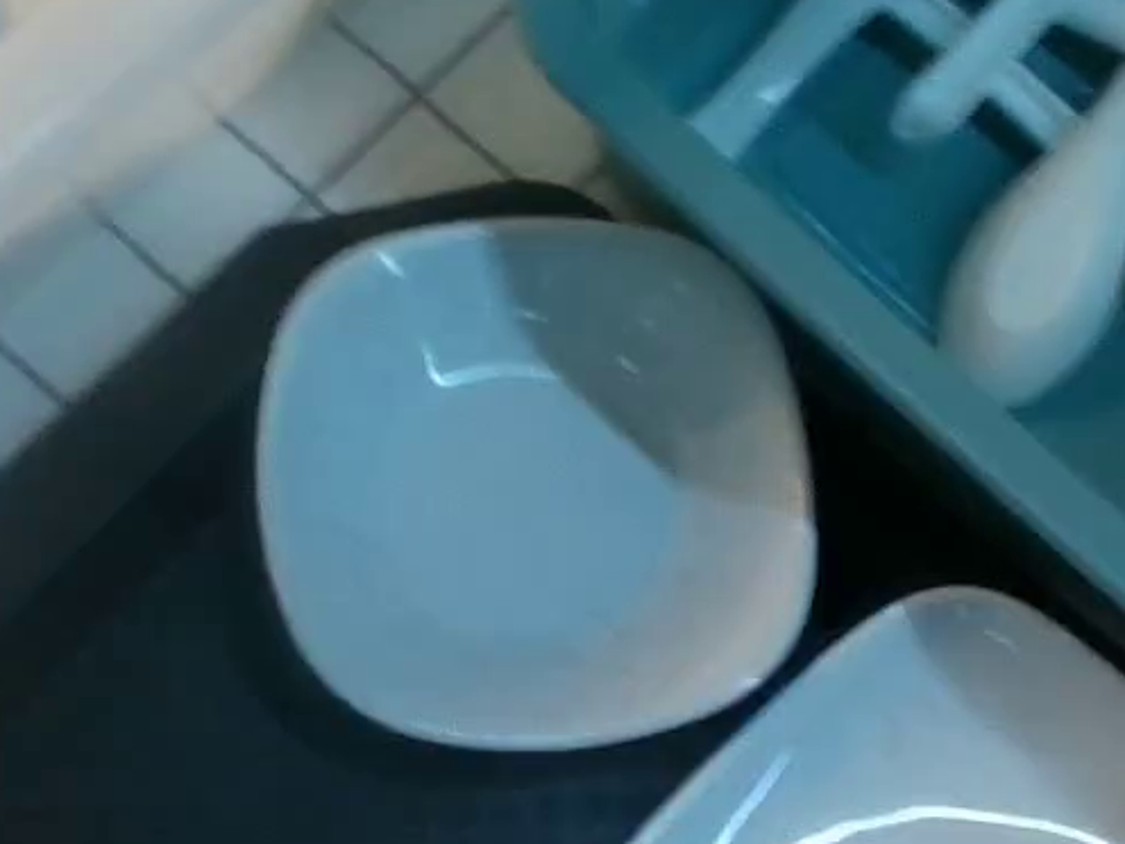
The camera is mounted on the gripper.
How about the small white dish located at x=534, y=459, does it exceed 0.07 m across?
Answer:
Yes.
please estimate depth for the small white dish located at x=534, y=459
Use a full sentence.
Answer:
The distance from the camera to the small white dish located at x=534, y=459 is 0.497 m.
